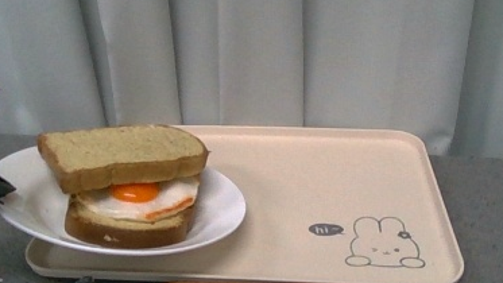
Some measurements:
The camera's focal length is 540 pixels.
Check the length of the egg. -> It's 9.1 cm long.
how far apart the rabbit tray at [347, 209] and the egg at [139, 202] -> Approximately 20.4 cm.
